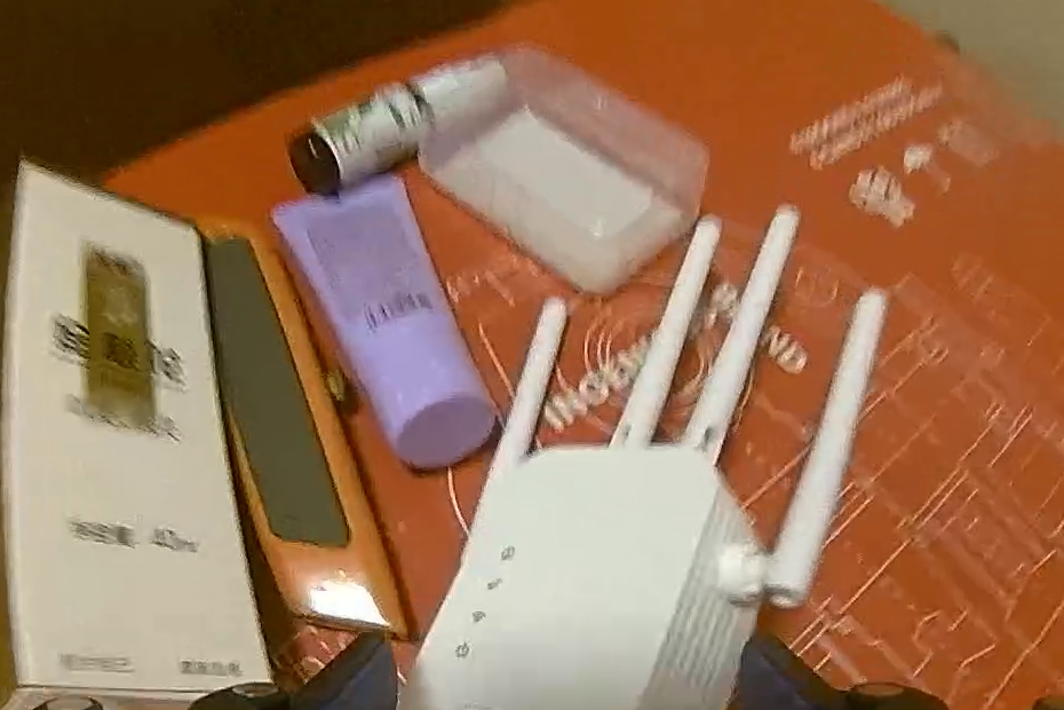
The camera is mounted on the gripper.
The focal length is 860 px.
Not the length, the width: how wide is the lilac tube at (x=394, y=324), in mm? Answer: 33 millimetres.
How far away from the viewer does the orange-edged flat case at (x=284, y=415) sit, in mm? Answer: 213 millimetres.
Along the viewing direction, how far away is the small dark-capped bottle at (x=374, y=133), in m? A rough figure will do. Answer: 0.27 metres.
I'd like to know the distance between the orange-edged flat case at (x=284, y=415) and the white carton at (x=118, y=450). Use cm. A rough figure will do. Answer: 5 centimetres.
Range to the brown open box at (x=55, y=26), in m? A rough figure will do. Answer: 0.21 metres.
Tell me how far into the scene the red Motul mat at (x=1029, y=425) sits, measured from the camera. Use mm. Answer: 262 millimetres.
